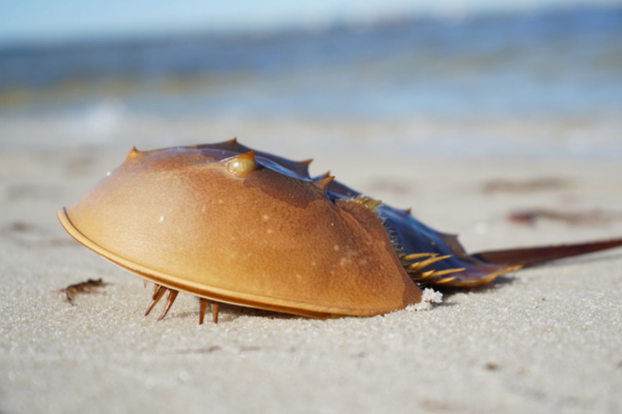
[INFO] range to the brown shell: 33 centimetres
